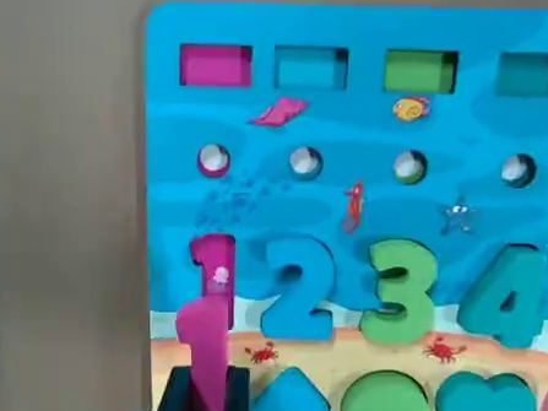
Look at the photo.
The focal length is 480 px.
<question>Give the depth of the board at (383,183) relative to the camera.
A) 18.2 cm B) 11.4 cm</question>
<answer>A</answer>
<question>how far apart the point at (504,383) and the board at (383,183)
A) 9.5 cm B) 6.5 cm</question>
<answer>A</answer>
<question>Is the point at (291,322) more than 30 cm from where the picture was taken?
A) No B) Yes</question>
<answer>A</answer>
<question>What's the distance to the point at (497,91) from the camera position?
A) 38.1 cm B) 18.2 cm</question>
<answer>B</answer>
